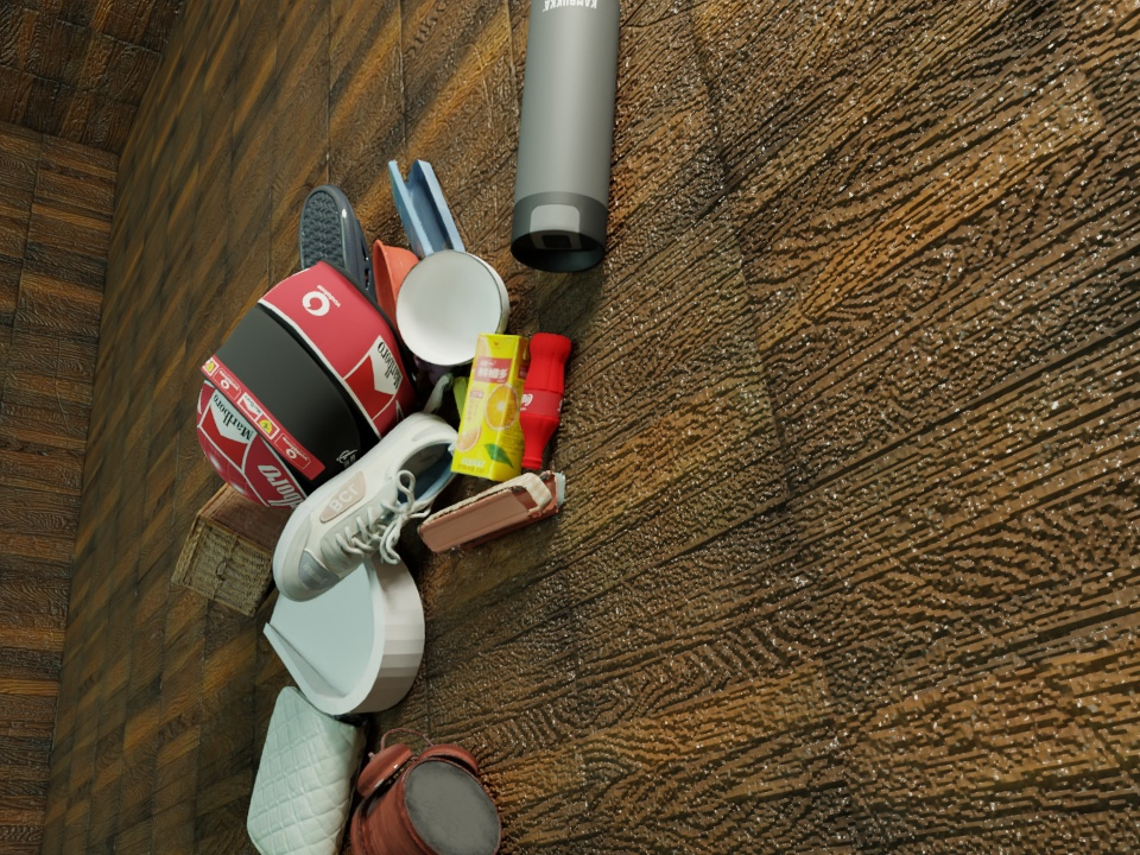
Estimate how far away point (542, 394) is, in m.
0.945
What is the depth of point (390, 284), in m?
1.212
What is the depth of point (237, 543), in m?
1.312
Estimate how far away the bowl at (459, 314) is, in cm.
108.8
